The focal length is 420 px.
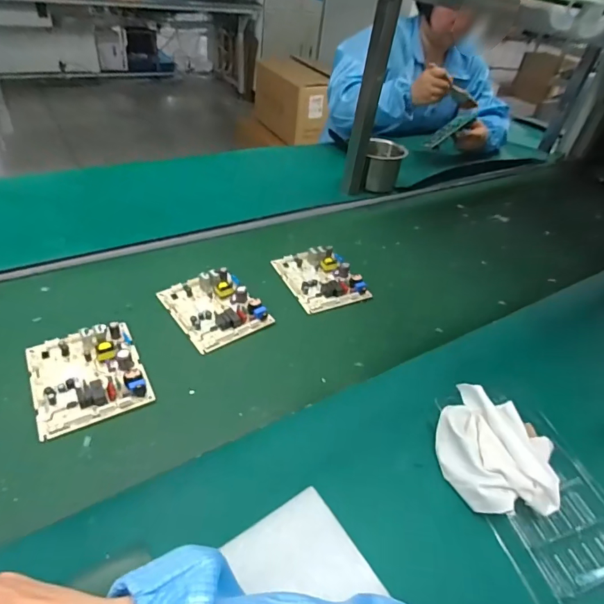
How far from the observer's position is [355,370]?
1.872 ft

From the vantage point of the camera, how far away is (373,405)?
0.488 meters

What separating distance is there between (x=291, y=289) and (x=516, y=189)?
831 mm

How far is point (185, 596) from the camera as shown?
0.691 feet

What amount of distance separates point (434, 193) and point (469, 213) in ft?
0.378

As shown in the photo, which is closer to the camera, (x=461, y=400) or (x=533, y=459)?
(x=533, y=459)

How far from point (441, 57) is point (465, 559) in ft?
4.587

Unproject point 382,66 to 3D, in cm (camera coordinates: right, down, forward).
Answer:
(15.2, -44.3, 79.2)

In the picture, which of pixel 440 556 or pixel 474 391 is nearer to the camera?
pixel 440 556

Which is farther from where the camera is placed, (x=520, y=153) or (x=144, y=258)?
(x=520, y=153)

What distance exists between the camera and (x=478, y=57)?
1.313 meters

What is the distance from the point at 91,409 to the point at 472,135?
1207 mm

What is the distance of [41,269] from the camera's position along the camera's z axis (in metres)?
0.650

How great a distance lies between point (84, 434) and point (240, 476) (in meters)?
0.178

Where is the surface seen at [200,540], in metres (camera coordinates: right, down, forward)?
(-0.094, 0.222, 0.391)

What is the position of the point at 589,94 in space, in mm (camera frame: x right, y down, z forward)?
(868, -626, 1273)

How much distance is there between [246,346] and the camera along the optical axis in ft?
1.908

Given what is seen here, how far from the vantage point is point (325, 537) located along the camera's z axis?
385 mm

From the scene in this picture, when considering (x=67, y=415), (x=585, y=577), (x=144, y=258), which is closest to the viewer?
(x=585, y=577)

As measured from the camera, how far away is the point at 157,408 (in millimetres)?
489

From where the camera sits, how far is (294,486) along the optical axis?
1.434 ft

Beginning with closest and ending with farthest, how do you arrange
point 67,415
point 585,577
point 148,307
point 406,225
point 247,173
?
point 585,577
point 67,415
point 148,307
point 406,225
point 247,173

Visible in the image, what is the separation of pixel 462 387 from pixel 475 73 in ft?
4.056
